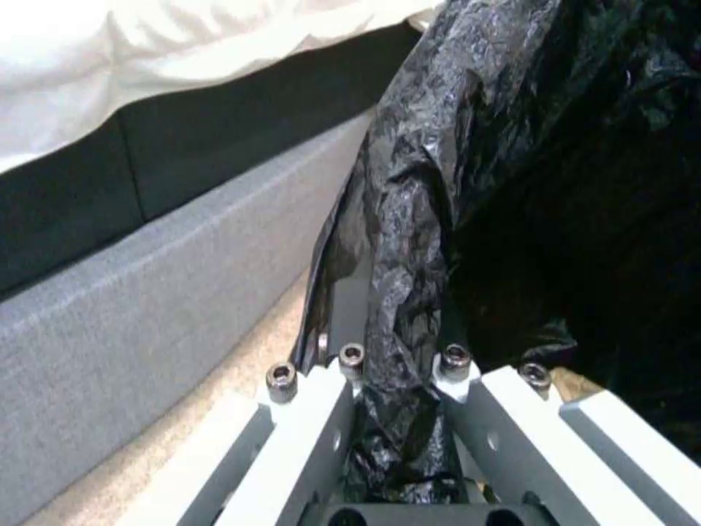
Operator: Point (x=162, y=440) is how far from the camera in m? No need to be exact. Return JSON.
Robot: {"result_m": 0.43}
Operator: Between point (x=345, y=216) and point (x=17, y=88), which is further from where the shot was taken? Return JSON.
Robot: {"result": "point (x=17, y=88)"}
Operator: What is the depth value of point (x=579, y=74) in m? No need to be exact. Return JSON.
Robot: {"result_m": 0.14}
